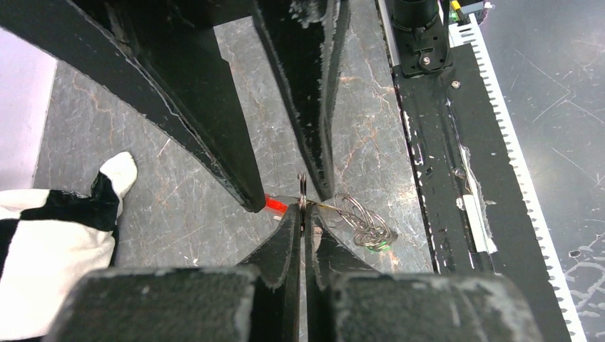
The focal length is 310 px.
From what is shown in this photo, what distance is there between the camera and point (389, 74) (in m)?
0.462

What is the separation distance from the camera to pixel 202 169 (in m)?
0.504

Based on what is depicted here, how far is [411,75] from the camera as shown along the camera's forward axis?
0.447m

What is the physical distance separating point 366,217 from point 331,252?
324 millimetres

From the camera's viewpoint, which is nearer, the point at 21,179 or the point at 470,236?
the point at 470,236

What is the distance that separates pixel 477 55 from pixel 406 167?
0.192m

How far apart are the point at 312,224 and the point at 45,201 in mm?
568

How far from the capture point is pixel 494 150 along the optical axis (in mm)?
389

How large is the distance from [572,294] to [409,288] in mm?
419

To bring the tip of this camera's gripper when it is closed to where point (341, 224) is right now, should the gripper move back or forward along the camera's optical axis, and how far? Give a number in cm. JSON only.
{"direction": "forward", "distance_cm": 26.7}

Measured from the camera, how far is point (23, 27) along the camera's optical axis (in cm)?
6.5

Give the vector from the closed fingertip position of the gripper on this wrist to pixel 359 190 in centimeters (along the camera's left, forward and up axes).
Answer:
(-7.4, 27.5, -0.7)

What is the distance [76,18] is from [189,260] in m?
0.450

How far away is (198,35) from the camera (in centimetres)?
11.1

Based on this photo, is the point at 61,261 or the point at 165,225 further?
the point at 165,225

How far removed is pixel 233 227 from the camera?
0.459 metres

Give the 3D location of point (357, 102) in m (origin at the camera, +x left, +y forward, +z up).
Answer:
(-0.075, 0.464, 0.105)

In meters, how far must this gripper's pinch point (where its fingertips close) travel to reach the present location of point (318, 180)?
0.041

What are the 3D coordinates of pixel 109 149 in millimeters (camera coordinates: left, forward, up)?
(371, 573, 43)

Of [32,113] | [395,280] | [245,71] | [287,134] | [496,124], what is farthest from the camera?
[32,113]

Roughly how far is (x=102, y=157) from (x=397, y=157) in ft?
1.734

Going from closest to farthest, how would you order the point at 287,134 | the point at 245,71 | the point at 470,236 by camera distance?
the point at 470,236 → the point at 287,134 → the point at 245,71

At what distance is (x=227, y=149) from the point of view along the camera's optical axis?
11.1 centimetres

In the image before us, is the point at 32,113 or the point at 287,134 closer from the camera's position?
the point at 287,134

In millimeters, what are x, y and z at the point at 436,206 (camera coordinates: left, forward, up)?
(-164, 392, -44)

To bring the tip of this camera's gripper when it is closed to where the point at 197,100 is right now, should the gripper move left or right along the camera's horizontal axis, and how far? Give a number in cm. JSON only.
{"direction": "left", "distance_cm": 3.3}

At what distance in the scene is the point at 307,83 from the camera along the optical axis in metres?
0.081
